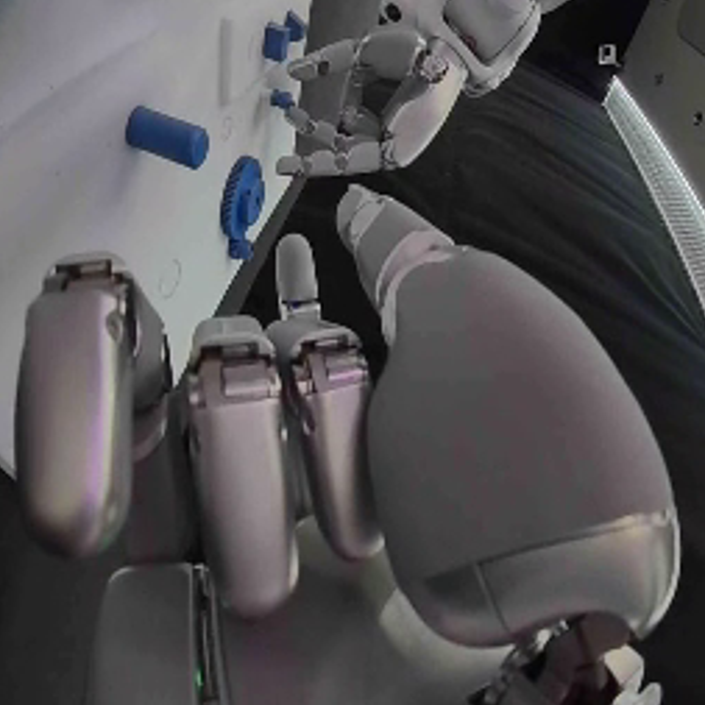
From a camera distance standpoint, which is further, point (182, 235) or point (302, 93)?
point (302, 93)

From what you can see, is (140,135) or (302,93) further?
(302,93)

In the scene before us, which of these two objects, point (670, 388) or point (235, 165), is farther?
point (670, 388)

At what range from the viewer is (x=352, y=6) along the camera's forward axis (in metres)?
0.468

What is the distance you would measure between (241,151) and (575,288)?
1.163 meters

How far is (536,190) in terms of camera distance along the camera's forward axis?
133.5 cm

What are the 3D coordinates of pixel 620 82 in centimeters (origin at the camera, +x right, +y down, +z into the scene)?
(192.1, -152.4, 193.6)

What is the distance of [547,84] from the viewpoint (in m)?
2.029

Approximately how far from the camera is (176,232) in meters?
0.233

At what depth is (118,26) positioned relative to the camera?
0.400 feet

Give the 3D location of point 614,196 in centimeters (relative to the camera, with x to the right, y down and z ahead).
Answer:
(127.9, -58.3, 146.5)

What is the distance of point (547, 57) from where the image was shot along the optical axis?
2125 millimetres

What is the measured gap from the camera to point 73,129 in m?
0.113

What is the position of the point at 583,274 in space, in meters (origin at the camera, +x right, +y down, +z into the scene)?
(0.813, -0.202, 1.141)

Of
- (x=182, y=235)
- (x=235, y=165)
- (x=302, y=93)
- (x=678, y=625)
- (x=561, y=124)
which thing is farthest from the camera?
(x=561, y=124)

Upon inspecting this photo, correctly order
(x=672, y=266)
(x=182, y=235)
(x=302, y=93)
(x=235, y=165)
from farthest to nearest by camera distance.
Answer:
(x=672, y=266) → (x=302, y=93) → (x=235, y=165) → (x=182, y=235)

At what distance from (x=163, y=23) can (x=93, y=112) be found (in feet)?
0.206

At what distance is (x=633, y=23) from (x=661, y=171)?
114.2cm

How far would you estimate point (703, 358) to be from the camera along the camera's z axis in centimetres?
103.0

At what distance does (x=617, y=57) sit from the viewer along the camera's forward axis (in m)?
1.911

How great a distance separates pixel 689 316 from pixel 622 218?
1.579ft

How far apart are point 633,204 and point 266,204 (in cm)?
190.0

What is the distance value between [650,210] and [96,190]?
7.191ft
